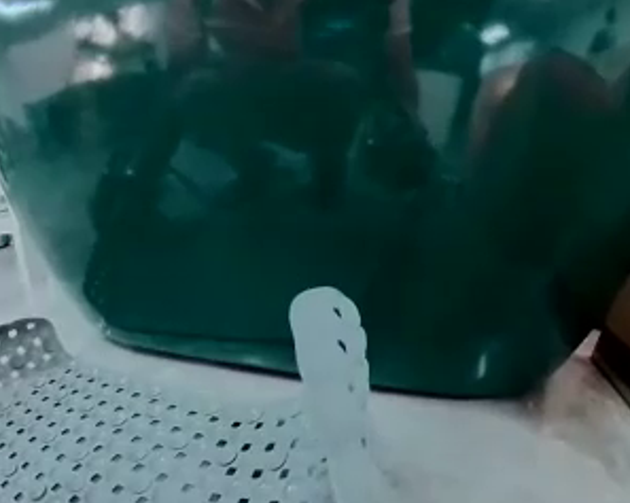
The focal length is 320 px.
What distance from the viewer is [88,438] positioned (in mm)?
269

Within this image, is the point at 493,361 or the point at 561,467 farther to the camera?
the point at 493,361

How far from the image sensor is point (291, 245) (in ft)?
1.099

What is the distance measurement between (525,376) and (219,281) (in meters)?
0.392

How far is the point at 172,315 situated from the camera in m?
0.407

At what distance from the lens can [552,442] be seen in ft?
0.833

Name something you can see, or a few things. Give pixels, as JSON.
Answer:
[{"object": "mat", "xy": [51, 442]}]

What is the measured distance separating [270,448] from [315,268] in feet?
0.612

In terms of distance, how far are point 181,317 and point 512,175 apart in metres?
0.403

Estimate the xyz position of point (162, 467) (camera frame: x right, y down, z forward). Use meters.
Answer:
(-0.148, 0.183, 0.238)

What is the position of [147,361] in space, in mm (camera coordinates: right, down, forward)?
(-245, 143, 426)

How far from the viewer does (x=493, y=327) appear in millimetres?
311

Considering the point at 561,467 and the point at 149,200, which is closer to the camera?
the point at 561,467

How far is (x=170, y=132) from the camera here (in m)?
0.321

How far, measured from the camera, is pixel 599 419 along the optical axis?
0.927ft

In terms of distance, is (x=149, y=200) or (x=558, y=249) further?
(x=149, y=200)

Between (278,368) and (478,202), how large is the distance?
0.297 m

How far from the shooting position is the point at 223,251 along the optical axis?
356 millimetres
